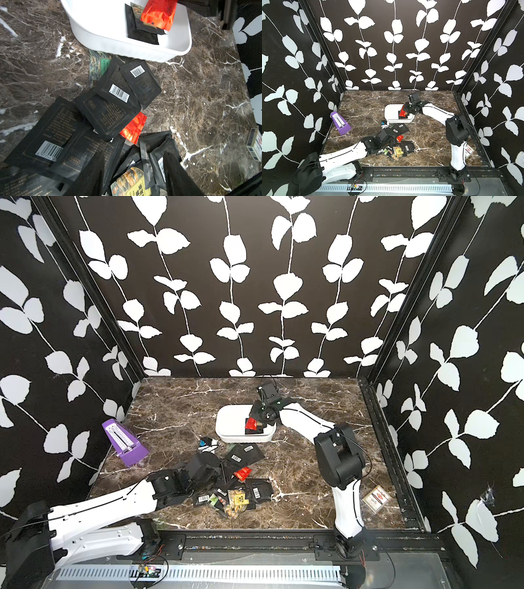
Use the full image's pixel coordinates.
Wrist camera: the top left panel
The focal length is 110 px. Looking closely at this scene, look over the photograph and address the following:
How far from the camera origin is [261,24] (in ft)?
1.537

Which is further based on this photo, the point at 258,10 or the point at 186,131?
the point at 258,10

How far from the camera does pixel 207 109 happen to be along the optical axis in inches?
12.44

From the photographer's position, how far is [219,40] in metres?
0.424

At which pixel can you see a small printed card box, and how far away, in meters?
(253,146), 0.351 meters

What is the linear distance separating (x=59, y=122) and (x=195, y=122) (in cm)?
29.9

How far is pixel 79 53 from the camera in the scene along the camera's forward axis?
0.198m

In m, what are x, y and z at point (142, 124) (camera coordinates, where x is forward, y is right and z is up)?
(0.216, 0.023, -0.049)

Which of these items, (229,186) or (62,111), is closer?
(62,111)

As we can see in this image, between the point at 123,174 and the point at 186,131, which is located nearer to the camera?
the point at 123,174

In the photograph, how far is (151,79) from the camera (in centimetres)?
24.3

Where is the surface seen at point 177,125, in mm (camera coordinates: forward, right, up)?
(260, 112, -60)

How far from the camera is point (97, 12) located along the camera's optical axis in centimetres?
22.2

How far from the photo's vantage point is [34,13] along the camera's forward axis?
7.10 inches

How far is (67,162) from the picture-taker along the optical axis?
15.0 cm

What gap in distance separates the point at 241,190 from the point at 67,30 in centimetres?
57.5

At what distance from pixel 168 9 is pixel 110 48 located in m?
0.125
